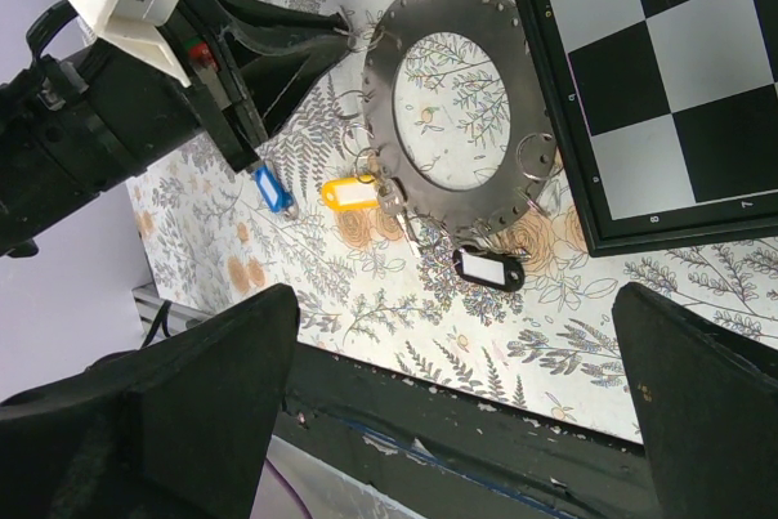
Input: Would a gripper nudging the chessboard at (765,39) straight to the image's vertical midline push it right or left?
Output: left
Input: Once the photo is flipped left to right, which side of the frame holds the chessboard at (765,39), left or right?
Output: left
